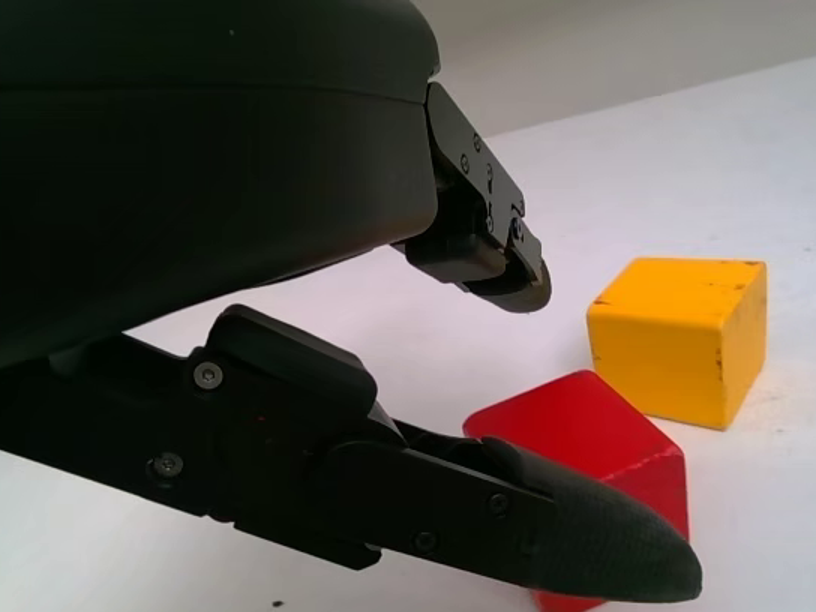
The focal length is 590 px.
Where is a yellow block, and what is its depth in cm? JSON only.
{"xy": [677, 326], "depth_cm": 18.7}
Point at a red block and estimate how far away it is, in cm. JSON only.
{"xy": [573, 420], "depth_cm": 16.5}
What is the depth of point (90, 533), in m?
0.27
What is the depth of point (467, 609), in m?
0.18
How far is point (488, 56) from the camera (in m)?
0.60
